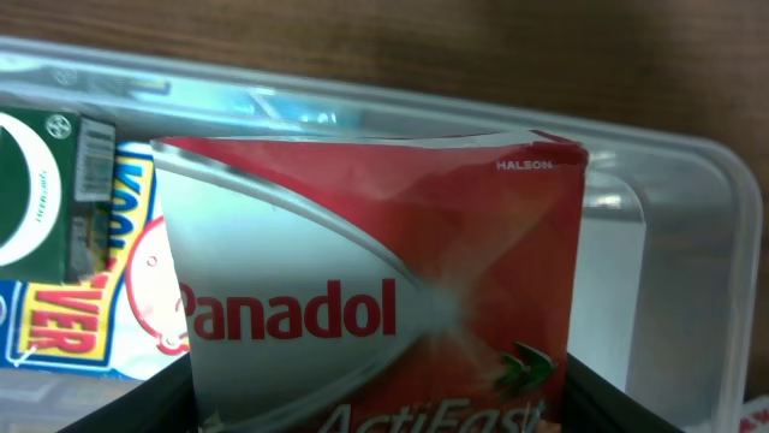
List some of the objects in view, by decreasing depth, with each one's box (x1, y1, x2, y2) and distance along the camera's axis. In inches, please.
1. clear plastic container: [0, 38, 762, 432], 8.2 in
2. blue and yellow packet: [0, 143, 189, 380], 6.6 in
3. dark green box: [0, 106, 115, 283], 5.4 in

